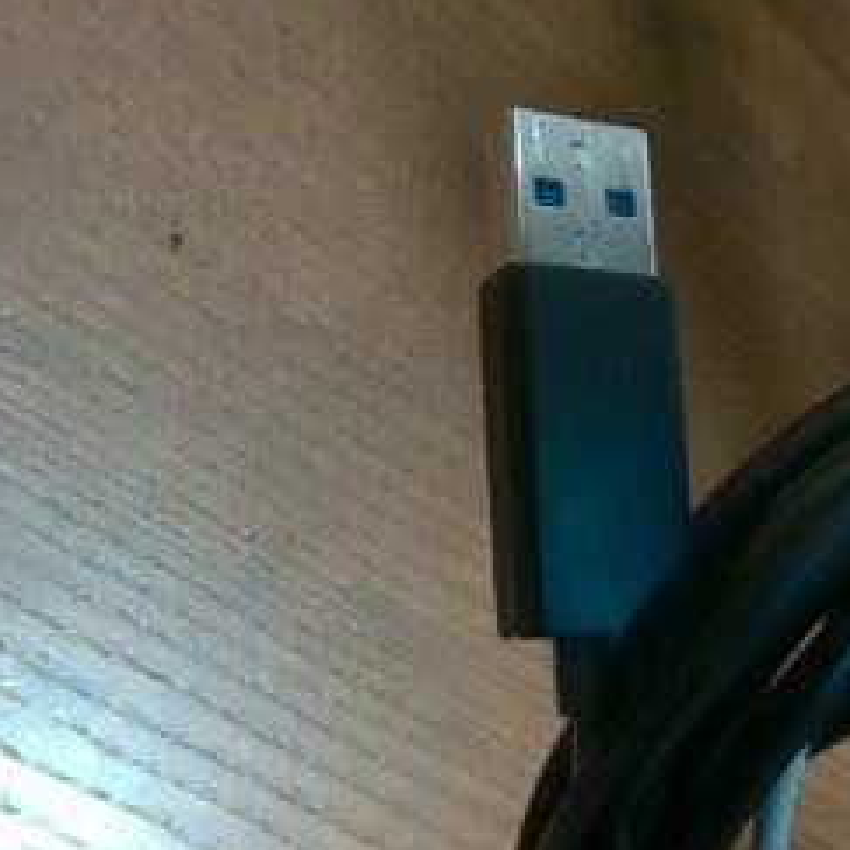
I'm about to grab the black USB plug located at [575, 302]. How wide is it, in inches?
0.7 inches
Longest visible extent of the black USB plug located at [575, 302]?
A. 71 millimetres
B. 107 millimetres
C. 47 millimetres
C. 47 millimetres
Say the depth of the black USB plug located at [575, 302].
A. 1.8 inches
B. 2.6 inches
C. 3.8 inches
C. 3.8 inches
